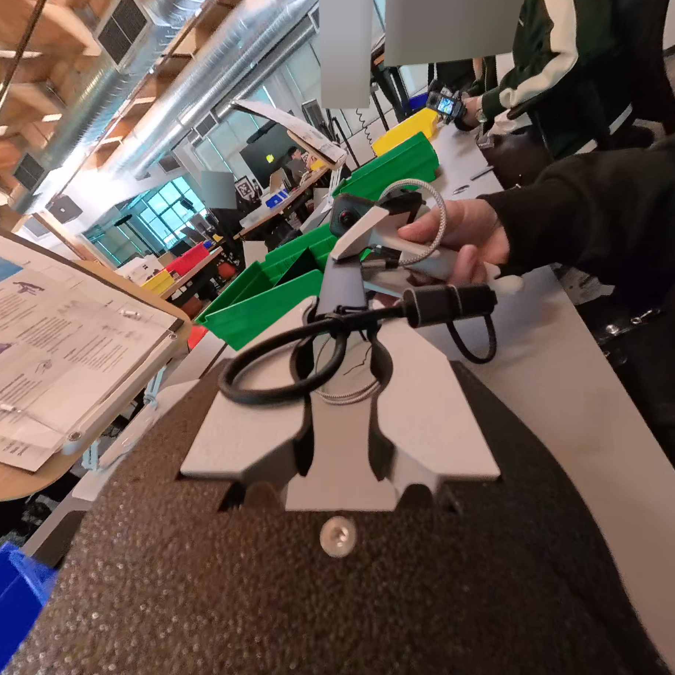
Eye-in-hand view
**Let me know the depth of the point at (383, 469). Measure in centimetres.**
Estimated at 7.4 cm.

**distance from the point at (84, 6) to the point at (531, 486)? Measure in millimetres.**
Straight line: 5835 mm.

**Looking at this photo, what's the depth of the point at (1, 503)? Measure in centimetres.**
Roughly 125.9 cm.

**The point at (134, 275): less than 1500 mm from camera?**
nope

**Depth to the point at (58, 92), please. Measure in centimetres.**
The camera is 412.5 cm from the point at (58, 92).

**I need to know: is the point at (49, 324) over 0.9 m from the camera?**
nope

